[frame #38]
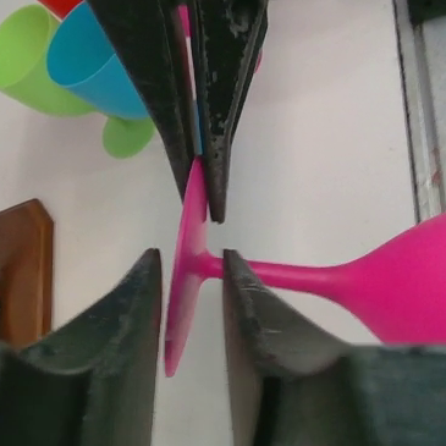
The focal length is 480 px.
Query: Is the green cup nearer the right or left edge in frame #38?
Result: left
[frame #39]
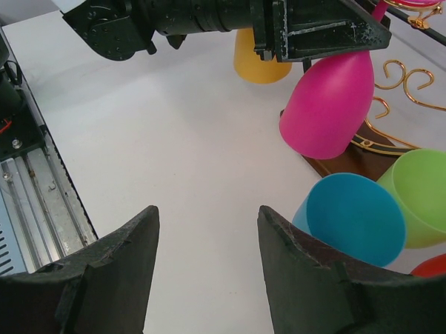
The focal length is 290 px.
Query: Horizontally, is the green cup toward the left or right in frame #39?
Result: right
